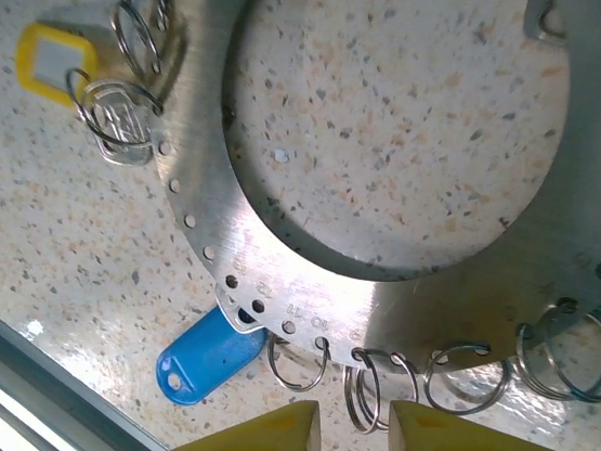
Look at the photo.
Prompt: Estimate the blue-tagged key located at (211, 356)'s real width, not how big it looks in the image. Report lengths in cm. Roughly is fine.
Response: 2 centimetres

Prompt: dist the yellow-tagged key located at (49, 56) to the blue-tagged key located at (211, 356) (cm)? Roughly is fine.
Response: 11 centimetres

